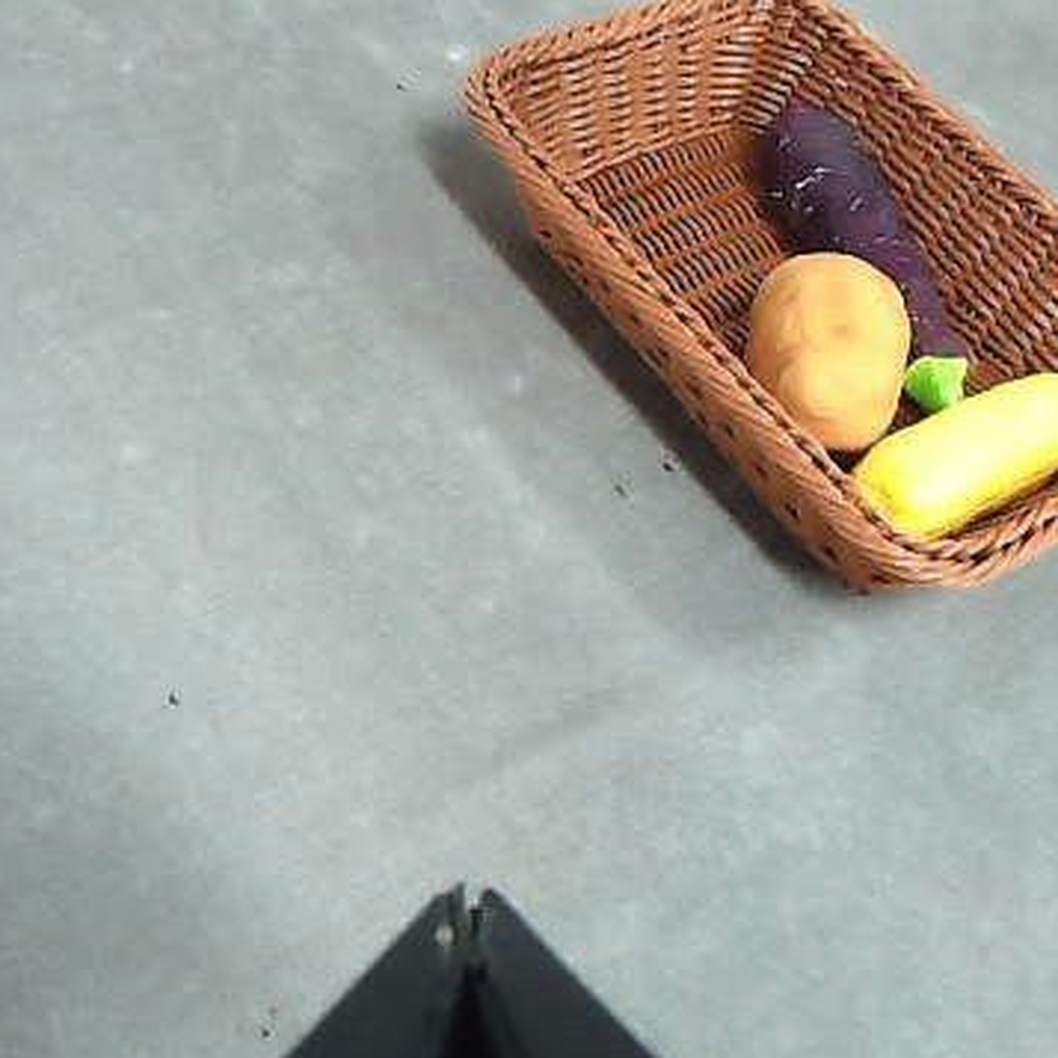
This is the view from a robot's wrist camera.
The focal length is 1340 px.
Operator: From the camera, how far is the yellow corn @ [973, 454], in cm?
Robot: Approximately 47.9 cm.
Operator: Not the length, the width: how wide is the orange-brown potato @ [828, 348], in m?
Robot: Approximately 0.058 m.
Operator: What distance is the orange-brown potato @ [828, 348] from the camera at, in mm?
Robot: Approximately 478 mm.
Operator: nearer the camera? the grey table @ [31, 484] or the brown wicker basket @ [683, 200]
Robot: The grey table.
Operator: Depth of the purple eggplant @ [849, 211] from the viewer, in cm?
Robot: Approximately 54.9 cm.
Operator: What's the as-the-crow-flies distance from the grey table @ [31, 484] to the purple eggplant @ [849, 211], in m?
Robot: Approximately 0.340 m.
